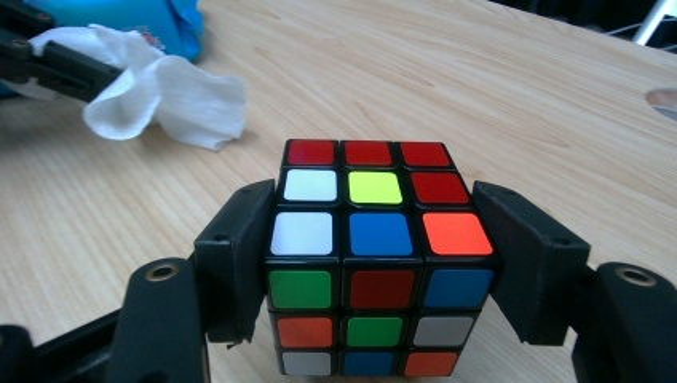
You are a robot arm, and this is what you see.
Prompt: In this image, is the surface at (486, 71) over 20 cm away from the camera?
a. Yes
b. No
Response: a

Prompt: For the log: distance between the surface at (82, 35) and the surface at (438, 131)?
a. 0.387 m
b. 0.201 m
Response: b

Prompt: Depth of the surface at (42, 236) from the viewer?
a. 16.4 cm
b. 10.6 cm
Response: a

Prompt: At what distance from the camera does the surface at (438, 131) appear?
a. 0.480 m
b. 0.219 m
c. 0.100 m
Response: b

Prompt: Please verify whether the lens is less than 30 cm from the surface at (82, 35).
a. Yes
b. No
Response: a

